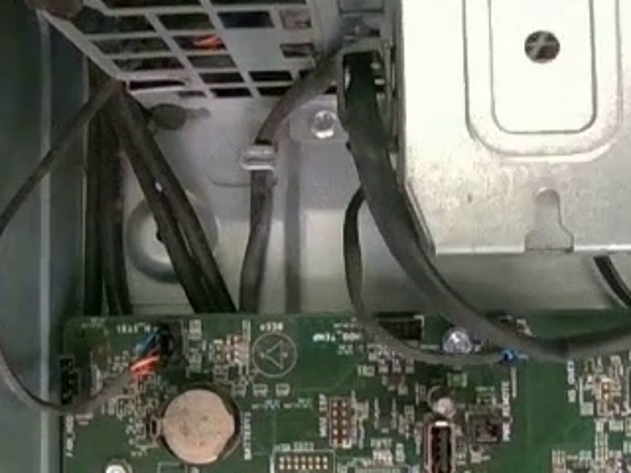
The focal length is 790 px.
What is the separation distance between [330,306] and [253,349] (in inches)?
1.09

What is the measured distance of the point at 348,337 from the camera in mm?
215

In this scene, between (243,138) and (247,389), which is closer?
(247,389)

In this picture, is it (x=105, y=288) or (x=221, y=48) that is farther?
(x=105, y=288)

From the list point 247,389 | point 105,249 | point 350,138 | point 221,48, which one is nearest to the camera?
point 350,138

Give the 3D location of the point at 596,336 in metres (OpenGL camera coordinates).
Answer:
(0.073, -0.026, -0.199)

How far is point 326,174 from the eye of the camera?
0.768 ft

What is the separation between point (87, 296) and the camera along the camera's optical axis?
232 millimetres

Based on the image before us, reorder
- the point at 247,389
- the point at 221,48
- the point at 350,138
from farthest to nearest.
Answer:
the point at 247,389
the point at 221,48
the point at 350,138

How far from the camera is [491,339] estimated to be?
0.572 ft

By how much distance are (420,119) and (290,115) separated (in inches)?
3.78

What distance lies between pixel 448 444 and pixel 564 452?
0.113 ft

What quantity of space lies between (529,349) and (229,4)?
104 mm

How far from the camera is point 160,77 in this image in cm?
21.0

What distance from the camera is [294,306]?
0.760 ft

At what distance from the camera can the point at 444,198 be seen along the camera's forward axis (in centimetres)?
13.4

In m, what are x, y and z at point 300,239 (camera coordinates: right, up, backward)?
(-0.004, -0.001, -0.233)

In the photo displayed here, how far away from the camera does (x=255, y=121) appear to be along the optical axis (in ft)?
0.786

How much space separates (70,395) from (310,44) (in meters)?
0.111

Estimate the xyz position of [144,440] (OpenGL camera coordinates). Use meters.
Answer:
(-0.047, -0.057, -0.216)

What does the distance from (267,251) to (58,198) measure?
61 mm

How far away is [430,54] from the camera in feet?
0.451
